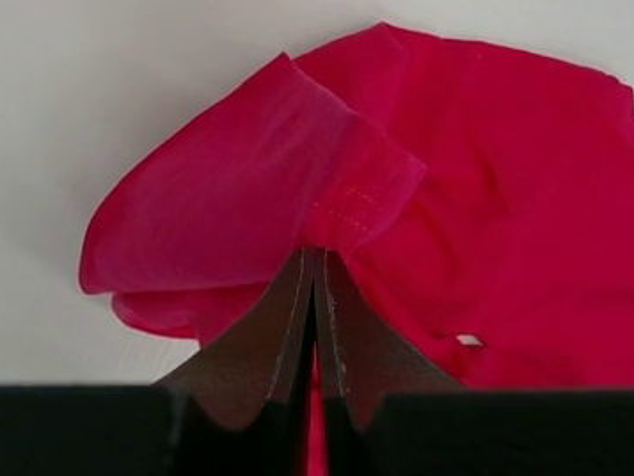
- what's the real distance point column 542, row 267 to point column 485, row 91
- approximately 12.6 centimeters
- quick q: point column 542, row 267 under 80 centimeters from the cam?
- yes
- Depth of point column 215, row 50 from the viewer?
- approximately 44.6 centimeters
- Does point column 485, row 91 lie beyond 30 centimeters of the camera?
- yes
